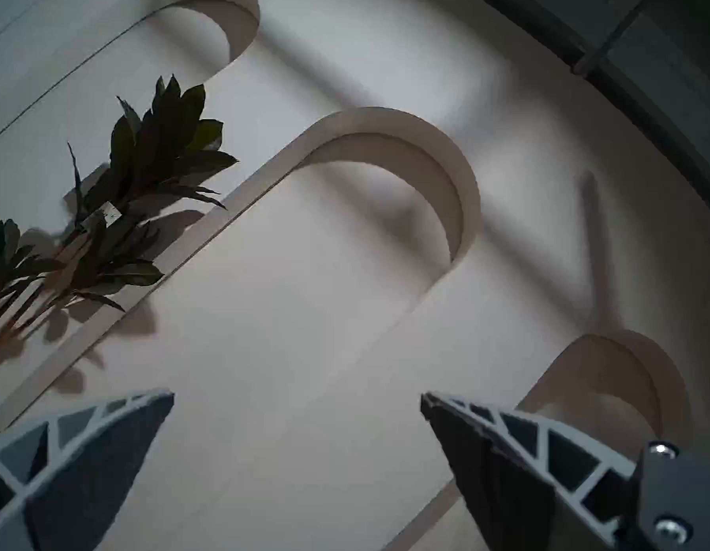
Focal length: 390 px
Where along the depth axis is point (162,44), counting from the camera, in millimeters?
1784 mm

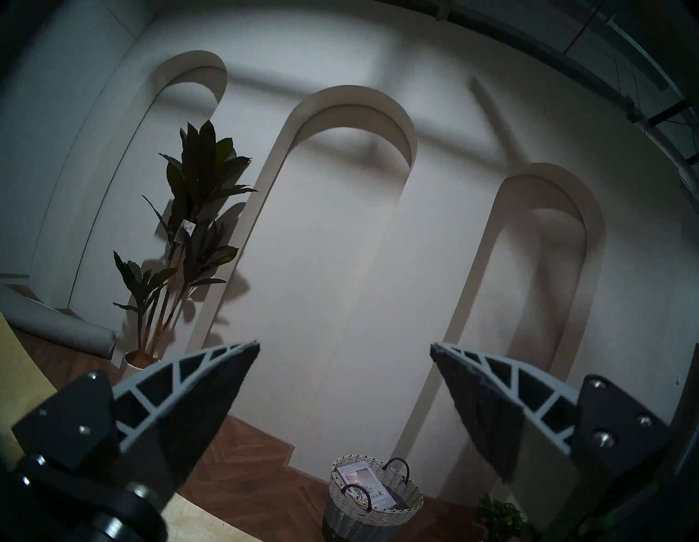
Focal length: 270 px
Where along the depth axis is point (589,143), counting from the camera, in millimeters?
1396 mm

